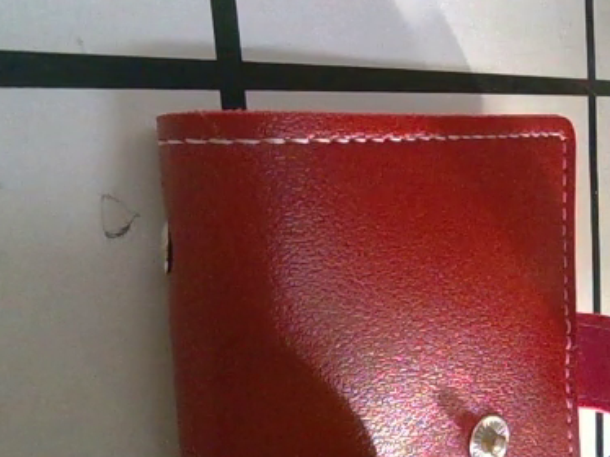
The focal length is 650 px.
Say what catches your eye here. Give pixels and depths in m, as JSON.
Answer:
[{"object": "card holder", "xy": [359, 289], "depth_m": 0.085}]

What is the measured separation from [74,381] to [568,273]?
81 millimetres

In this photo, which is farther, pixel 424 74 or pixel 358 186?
pixel 424 74

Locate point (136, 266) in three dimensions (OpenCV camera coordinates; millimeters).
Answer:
(-21, 5, 84)

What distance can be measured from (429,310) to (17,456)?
0.180 ft

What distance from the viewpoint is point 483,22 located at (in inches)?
4.90

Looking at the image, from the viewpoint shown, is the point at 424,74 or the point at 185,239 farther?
the point at 424,74

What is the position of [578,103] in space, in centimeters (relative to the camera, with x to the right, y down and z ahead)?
(6.4, -3.0, 14.7)

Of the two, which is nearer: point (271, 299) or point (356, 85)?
point (271, 299)

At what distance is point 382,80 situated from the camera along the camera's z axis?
10.9 cm

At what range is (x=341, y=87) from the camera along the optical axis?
10.4 cm

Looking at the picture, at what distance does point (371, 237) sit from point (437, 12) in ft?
0.174

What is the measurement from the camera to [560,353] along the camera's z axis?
4.27 inches

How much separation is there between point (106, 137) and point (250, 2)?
0.094 ft

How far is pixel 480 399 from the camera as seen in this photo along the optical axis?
3.87 inches

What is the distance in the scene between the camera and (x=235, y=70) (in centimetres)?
9.2

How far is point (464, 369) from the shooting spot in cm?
9.6

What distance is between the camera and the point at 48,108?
0.078 meters
